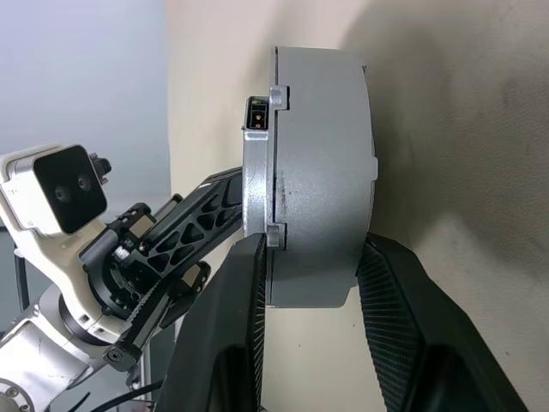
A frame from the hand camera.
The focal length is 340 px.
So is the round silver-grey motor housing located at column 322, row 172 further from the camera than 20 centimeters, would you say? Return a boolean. False
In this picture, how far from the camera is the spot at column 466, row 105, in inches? 3.7 inches
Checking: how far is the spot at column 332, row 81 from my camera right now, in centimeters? 9.4 centimeters
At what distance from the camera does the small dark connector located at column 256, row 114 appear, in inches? 3.7 inches
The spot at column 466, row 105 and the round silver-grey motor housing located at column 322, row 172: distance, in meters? 0.047 meters
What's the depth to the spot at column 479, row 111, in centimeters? 9.0 centimeters
